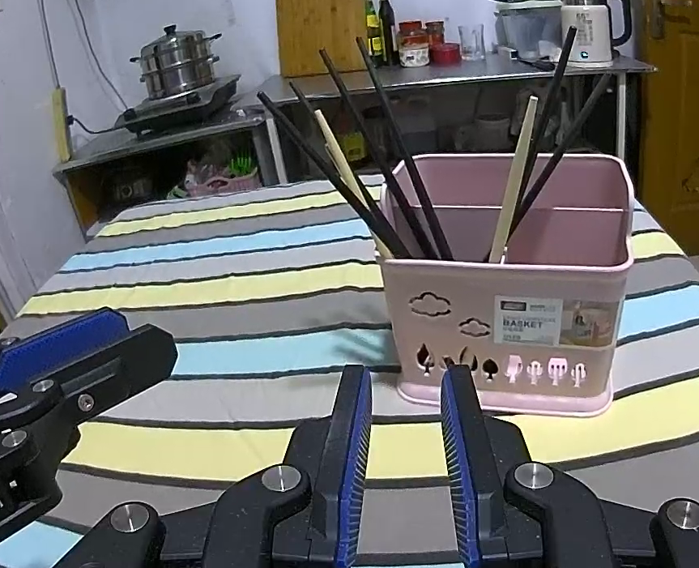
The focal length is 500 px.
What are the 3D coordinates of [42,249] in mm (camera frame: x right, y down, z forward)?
(-983, -95, 1372)

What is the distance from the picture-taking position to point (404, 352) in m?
0.322

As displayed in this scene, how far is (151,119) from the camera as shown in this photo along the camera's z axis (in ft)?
4.418

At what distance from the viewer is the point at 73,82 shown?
1.439 metres

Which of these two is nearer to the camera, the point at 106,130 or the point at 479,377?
the point at 479,377

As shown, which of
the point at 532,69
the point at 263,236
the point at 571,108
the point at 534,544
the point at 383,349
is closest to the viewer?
the point at 534,544

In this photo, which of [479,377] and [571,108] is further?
[571,108]

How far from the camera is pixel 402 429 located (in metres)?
0.313

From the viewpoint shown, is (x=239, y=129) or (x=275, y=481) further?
(x=239, y=129)

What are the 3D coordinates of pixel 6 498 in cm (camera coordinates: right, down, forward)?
(-7.7, 4.8, 8.4)

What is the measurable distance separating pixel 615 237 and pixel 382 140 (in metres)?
1.475

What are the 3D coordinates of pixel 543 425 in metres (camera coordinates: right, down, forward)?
(0.121, 0.092, 0.291)

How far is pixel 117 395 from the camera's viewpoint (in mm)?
139

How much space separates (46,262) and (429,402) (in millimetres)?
1487

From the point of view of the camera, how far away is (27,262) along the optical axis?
1.316 m

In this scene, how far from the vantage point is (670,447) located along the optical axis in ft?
0.803

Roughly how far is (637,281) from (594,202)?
133 mm

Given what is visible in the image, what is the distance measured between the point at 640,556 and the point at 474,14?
177.2 centimetres

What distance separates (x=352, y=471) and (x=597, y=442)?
0.791ft

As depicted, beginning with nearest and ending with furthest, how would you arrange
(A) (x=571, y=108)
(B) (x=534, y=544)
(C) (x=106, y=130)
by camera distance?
(B) (x=534, y=544), (A) (x=571, y=108), (C) (x=106, y=130)

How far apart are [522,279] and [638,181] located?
4.893ft

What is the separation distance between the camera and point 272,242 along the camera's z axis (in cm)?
58.3

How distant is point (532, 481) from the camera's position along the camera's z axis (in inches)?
3.03
